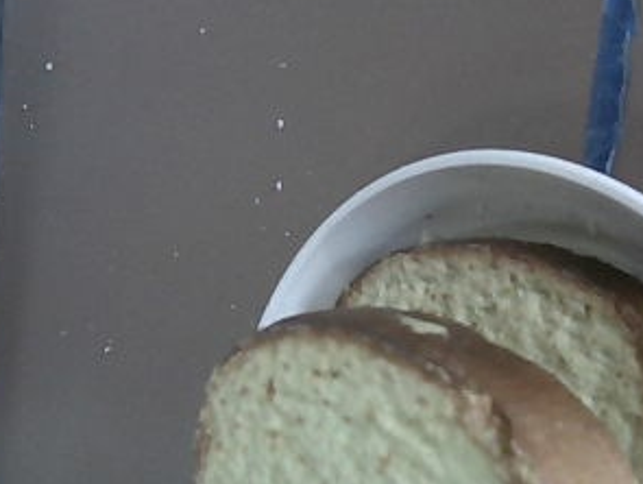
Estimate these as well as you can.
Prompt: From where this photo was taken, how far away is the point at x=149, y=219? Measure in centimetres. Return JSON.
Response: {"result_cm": 39.7}

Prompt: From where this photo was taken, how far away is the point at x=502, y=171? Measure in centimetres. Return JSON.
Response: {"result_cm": 20.4}

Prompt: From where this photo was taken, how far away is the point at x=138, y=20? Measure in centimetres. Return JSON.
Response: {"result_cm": 40.5}

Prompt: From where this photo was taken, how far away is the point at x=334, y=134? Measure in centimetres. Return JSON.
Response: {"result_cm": 29.7}

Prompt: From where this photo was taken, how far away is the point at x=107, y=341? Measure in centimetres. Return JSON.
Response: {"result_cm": 42.6}

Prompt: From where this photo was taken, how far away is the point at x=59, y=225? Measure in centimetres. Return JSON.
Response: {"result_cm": 46.9}

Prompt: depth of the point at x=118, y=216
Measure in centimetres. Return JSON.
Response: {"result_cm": 41.9}

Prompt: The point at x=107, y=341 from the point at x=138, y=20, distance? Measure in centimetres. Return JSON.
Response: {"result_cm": 12.9}

